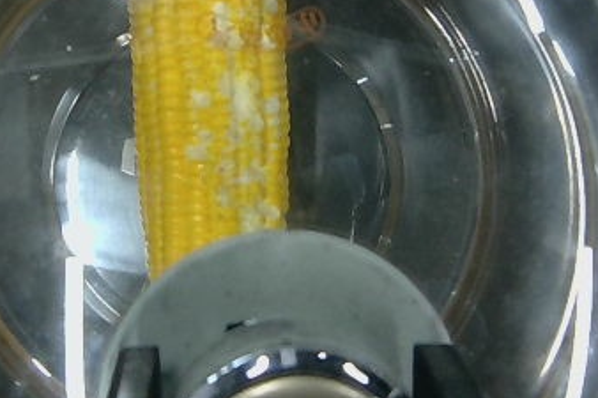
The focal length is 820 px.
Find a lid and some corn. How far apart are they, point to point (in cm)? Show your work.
Lid: at (207, 6), depth ≈ 22.2 cm
Corn: at (207, 48), depth ≈ 22.6 cm
Difference across the image ≈ 1.1 cm
Depth difference = 22.6 − 22.2 = 0.4 cm
Distance = √(difference across the image² + depth difference²) = √(1.1² + 0.4²) = 1.2 cm
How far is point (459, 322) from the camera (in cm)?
24.3
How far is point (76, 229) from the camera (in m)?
0.239
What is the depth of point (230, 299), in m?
0.154
